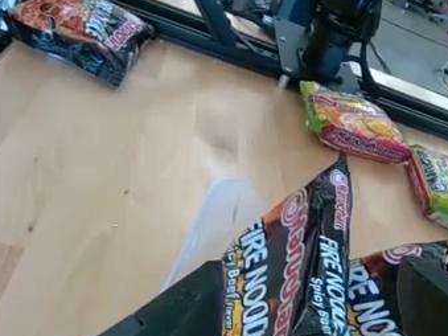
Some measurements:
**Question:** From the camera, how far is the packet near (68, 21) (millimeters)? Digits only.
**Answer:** 416

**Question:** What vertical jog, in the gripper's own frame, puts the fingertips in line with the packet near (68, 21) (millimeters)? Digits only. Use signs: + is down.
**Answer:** -82

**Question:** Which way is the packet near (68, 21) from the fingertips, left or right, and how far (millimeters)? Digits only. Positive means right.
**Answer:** -203

